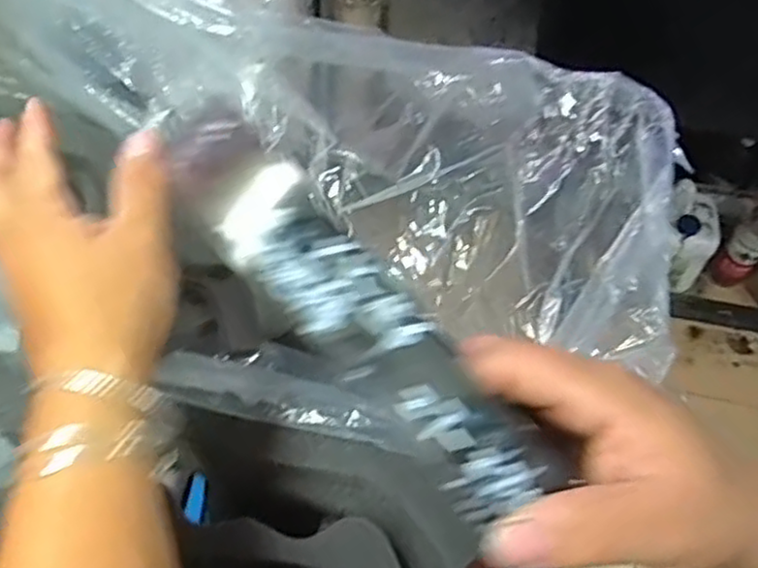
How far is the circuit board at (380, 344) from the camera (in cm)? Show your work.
Opposite edges: (180, 122), (517, 509)
Physical size: about 16.5 cm
Size in pixels = sqrt((517 - 180)^2 + (509 - 122)^2) = 513 px
Focal length: about 720 px
Depth = focal length * physical size / size in pixels = 720 * 16.5 / 513 = 23.2 cm
